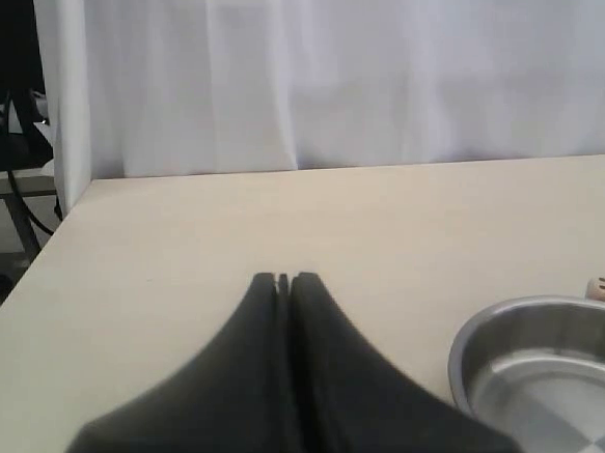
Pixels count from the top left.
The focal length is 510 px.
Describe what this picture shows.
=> A pale tabletop with a round metal bowl at the lower right, a white curtain behind it, and dark gripper fingers in the foreground.
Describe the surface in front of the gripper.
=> It is a smooth, flat, pale beige tabletop.
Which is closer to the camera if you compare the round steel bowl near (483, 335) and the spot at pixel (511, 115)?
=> The round steel bowl near (483, 335).
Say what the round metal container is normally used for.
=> It is normally used for holding or mixing food.
